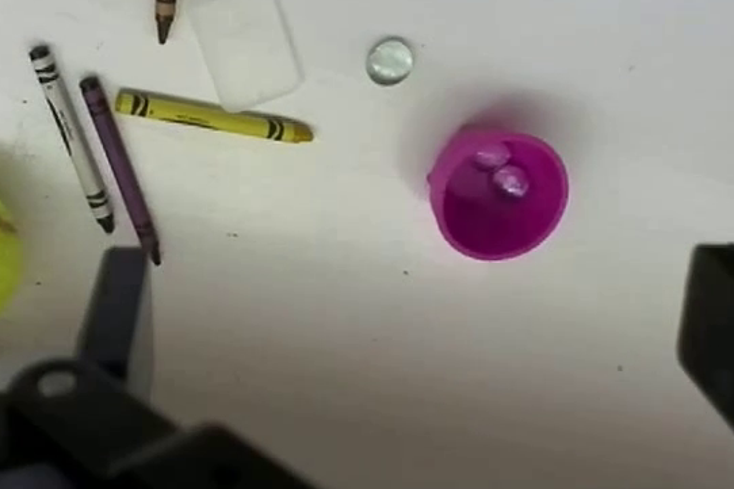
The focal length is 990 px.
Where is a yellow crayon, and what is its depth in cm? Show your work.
Position in the image: (141, 104)
Opposite edges: (115, 100), (313, 135)
Size in the image = √((313 − 115)² + (135 − 100)²) = 201 px
Actual size ≈ 8.6 cm
Distance = focal length × actual size ÷ size in the image = 990 × 8.6 ÷ 201 = 42.4 cm
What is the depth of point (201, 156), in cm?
43.5
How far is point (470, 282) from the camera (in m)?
0.471
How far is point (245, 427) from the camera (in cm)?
49.0
